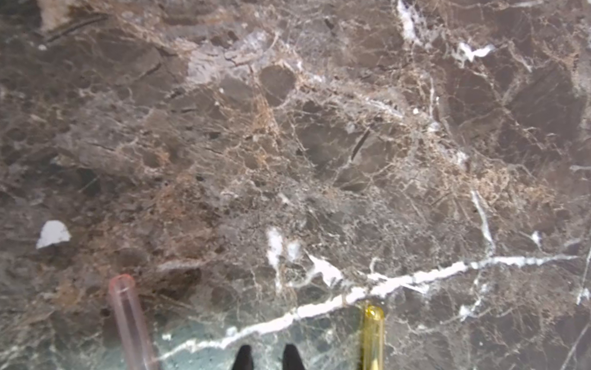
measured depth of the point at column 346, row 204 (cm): 14.4
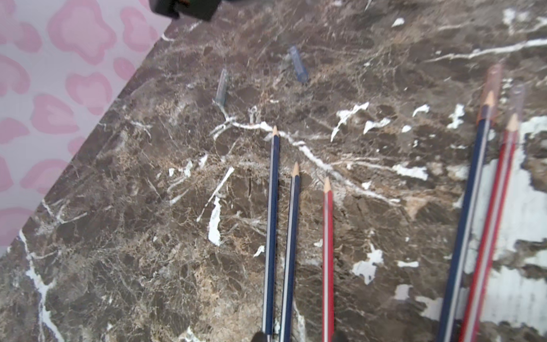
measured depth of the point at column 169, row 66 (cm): 40.4
